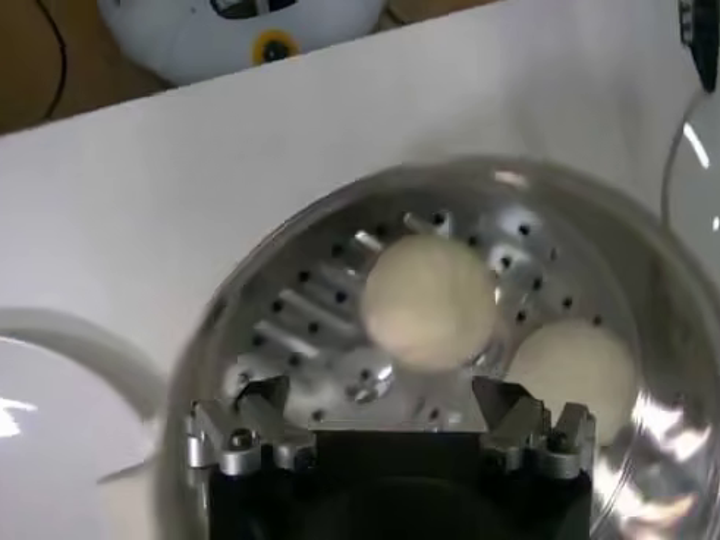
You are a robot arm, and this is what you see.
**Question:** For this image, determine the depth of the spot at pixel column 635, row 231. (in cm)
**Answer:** 22.9

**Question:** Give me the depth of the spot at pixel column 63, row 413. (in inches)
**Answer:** 15.9

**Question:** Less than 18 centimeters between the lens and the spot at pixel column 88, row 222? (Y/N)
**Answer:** N

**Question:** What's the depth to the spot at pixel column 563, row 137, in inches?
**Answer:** 17.6

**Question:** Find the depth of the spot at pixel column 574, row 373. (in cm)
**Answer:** 26.6

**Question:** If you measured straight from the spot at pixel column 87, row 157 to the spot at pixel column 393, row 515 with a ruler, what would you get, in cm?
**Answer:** 39.1

